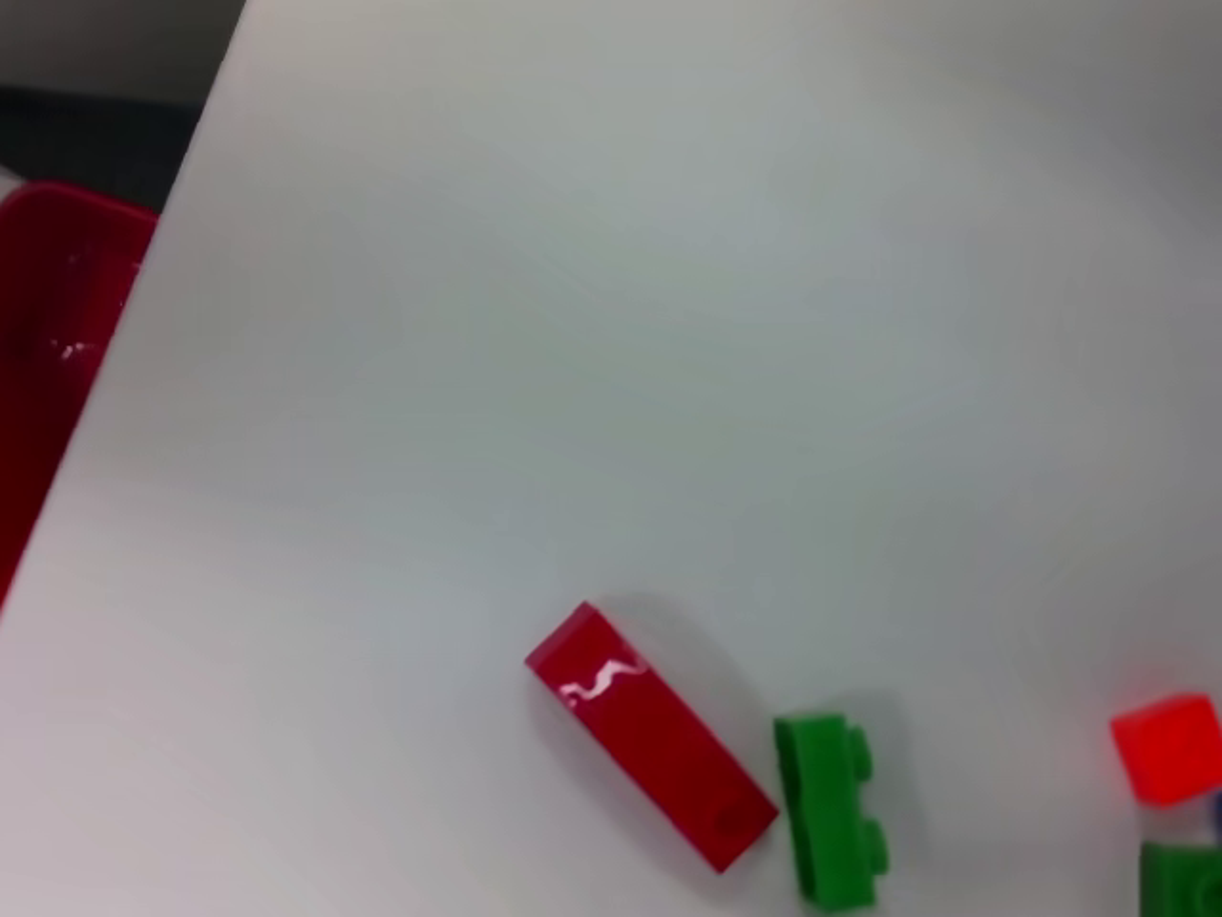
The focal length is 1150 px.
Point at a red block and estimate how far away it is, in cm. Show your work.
Location: (587, 663)
Endpoints: (557, 631), (751, 842)
Apparent size = √((751 - 557)² + (842 - 631)²) = 287 px
Real size ≈ 4.8 cm
Depth = focal length · real size / apparent size = 1150 · 4.8 / 287 = 19.2 cm
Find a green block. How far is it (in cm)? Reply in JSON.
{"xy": [825, 753], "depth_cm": 19.4}
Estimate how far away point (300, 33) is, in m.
0.221
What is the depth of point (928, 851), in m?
0.205
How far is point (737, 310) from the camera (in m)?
0.219
